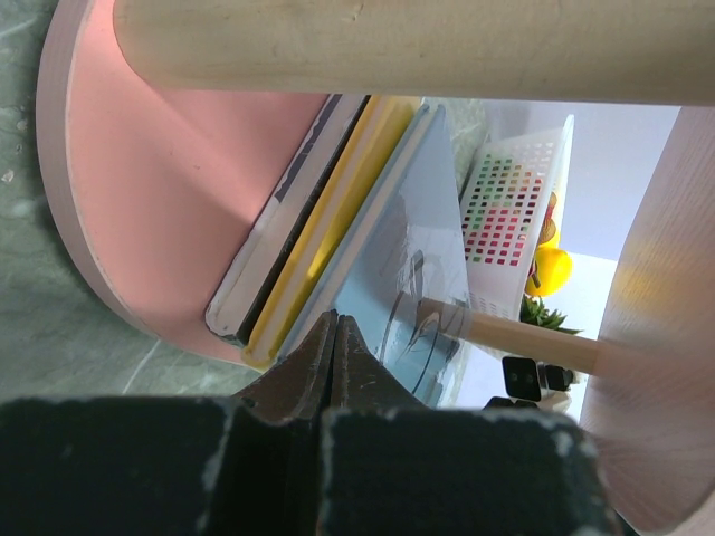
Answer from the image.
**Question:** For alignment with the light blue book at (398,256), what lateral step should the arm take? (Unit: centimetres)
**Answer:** right 2.5 centimetres

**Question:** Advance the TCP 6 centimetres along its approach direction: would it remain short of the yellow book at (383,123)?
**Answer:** yep

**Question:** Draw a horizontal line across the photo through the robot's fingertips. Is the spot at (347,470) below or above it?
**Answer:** below

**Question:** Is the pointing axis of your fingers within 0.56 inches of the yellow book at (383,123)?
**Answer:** nope

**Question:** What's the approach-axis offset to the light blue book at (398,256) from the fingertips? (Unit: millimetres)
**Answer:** 57 millimetres

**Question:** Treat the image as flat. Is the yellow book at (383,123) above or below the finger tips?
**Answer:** above

